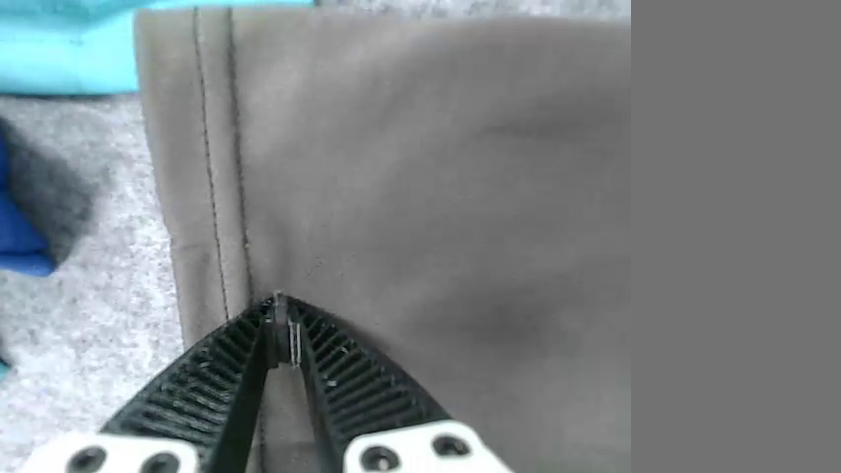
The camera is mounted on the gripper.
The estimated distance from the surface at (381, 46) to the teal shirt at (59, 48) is 7.0 centimetres.
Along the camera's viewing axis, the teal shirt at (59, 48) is 9.8 centimetres out.
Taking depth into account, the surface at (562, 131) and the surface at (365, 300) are 5.9 centimetres apart.
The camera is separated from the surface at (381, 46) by 9.6 centimetres.
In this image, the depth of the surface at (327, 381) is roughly 8.9 centimetres.
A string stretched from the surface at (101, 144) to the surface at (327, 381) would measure 7.8 centimetres.
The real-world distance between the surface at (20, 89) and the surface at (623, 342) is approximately 15.8 centimetres.
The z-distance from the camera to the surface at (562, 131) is 10.0 centimetres.
